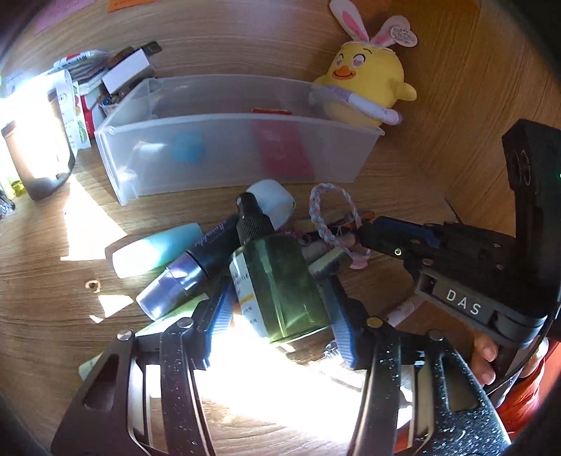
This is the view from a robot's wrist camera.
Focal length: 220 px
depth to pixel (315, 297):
9.3 centimetres
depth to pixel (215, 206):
18.1 centimetres
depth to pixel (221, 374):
10.1 centimetres
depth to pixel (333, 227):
16.5 centimetres
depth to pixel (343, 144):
18.8 centimetres
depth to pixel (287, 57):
31.3 centimetres
